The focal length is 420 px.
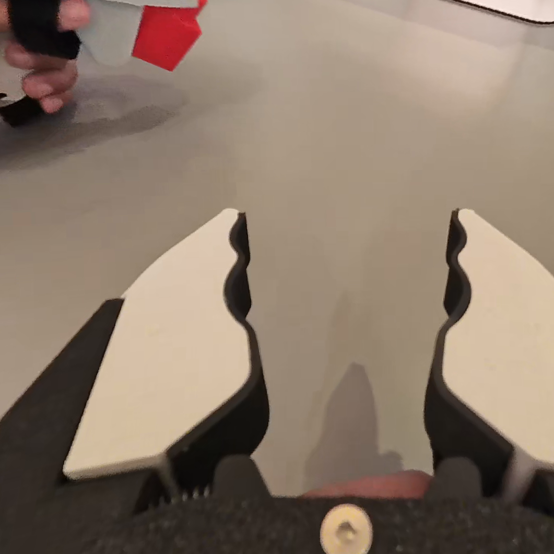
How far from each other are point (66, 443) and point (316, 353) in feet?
0.479

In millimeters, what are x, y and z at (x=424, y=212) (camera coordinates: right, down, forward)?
(91, -40, 243)

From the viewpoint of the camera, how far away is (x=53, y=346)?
8.98 inches

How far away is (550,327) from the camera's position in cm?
7.5

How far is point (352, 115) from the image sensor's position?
0.976ft

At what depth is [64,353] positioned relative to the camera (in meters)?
0.086

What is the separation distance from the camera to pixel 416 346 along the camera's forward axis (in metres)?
0.201

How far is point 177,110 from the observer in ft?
1.045

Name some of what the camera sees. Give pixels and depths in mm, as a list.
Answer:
- red block [168,36]: 269 mm

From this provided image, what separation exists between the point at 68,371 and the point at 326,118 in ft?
0.863

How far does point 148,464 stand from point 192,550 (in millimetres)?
17

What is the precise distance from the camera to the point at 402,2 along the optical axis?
1.254 ft

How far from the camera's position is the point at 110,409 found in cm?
7.5

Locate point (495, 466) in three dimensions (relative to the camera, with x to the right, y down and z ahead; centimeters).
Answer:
(3.4, 2.9, 6.3)

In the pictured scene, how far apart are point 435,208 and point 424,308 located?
71mm
